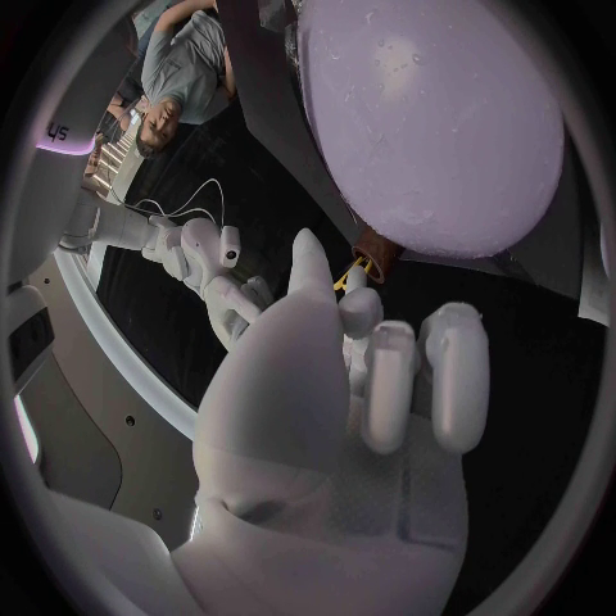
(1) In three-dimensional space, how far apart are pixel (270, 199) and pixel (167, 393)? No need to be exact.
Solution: 1505mm or so.
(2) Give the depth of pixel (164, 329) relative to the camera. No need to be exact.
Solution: Around 1072mm.
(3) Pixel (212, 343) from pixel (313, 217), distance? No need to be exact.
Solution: Straight line: 1038mm.
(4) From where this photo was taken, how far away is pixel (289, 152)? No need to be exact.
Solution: I'd estimate 396mm.
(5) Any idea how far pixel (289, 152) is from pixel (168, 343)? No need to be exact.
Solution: About 1391mm.
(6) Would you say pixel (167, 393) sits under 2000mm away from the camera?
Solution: Yep
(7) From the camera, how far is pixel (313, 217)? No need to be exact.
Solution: Its depth is about 1139mm.
